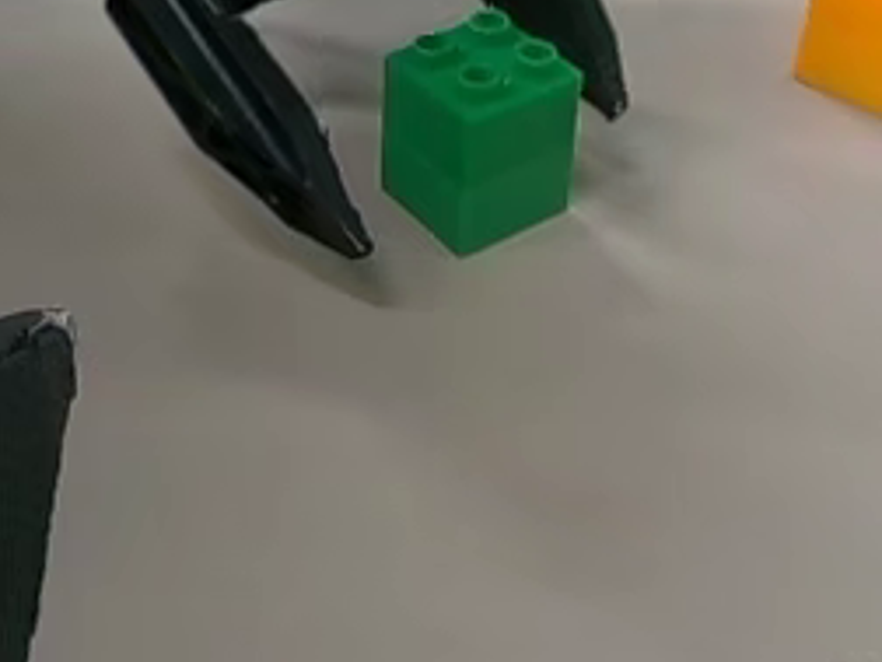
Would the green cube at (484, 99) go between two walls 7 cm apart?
yes
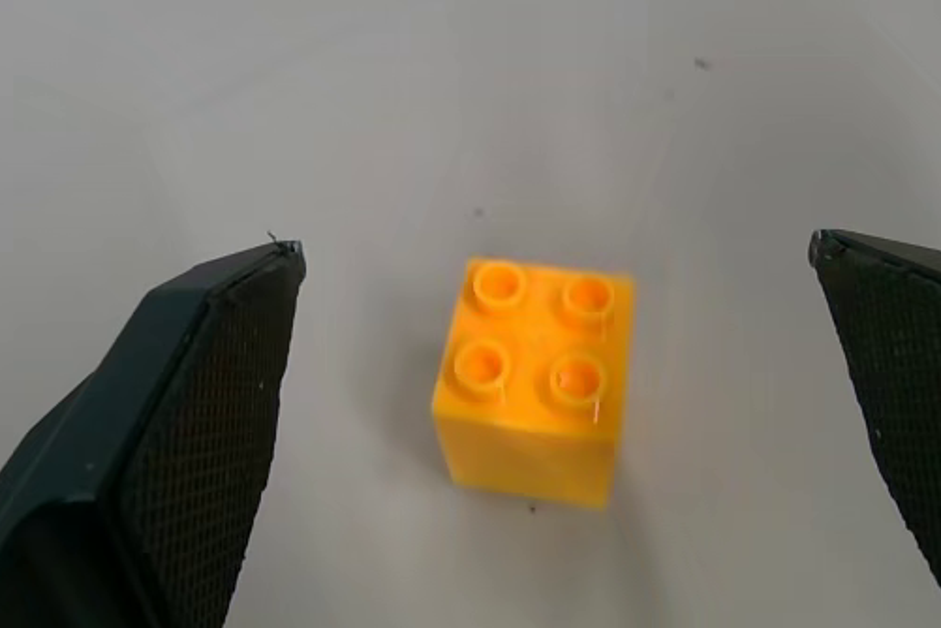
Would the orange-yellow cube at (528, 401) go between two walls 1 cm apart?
no
